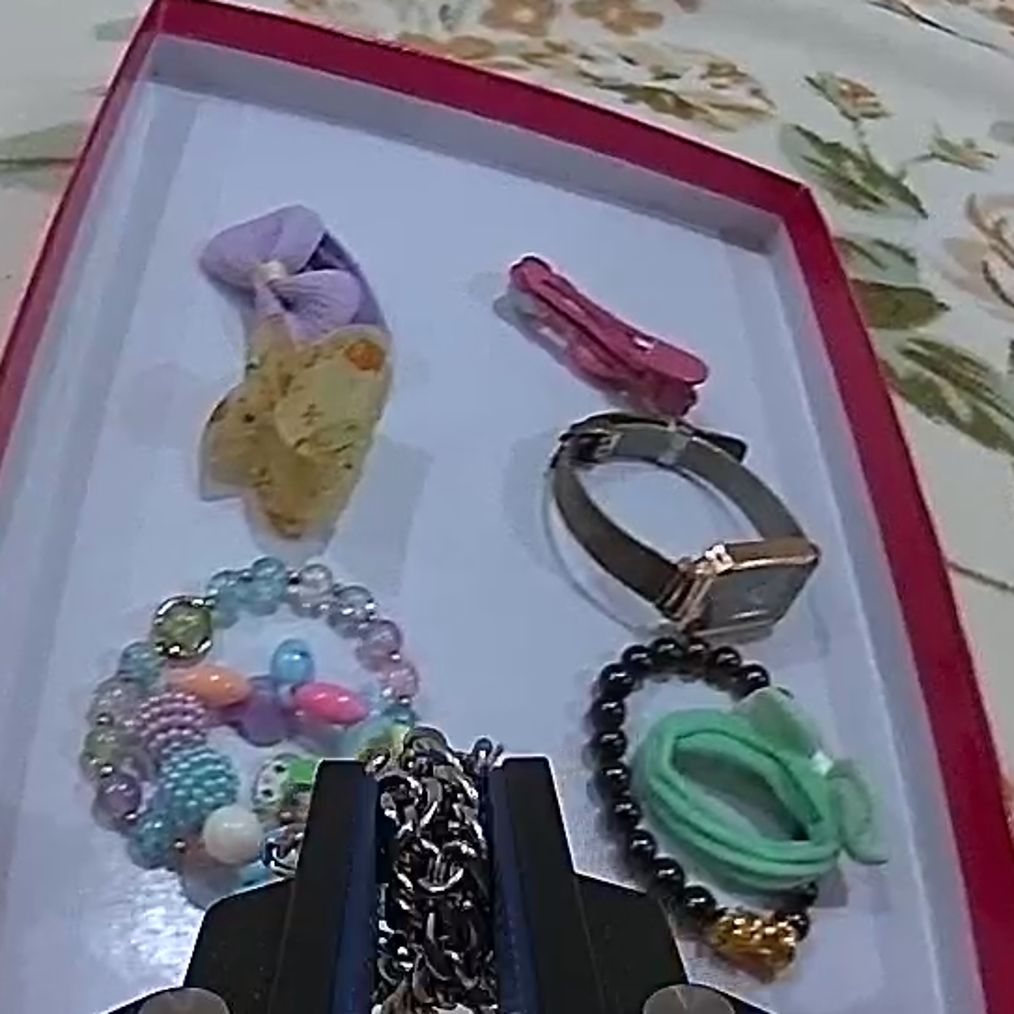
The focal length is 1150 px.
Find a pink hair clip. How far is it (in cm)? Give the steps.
Pixel: (585, 333)
Endpoints: (509, 285), (695, 400)
Size in the image = sqrt((695 - 509)^2 + (400 - 285)^2) = 219 px
Actual size ≈ 5.7 cm
Depth = focal length * actual size / size in the image = 1150 * 5.7 / 219 = 29.9 cm
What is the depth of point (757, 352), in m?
0.330
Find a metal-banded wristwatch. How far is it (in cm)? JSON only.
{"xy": [731, 585], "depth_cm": 24.4}
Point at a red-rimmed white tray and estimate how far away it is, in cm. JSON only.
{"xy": [4, 923], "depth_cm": 17.2}
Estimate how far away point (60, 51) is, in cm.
33.5
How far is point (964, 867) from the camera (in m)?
0.226
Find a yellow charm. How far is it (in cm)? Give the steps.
Pixel: (295, 426)
Endpoints: (260, 512), (324, 337)
Size in the image = sqrt((324 - 260)^2 + (512 - 337)^2) = 186 px
Actual size ≈ 3.9 cm
Depth = focal length * actual size / size in the image = 1150 * 3.9 / 186 = 24.1 cm
